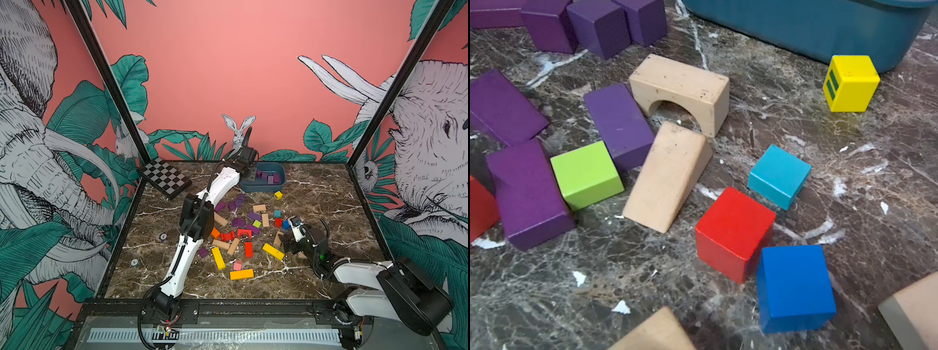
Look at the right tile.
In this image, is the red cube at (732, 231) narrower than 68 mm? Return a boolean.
true
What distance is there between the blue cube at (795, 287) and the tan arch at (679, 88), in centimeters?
~13.8 cm
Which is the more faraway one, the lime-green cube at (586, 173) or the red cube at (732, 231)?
the lime-green cube
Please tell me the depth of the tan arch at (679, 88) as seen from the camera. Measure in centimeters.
~19.7 cm
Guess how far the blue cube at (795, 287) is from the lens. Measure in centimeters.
~13.3 cm
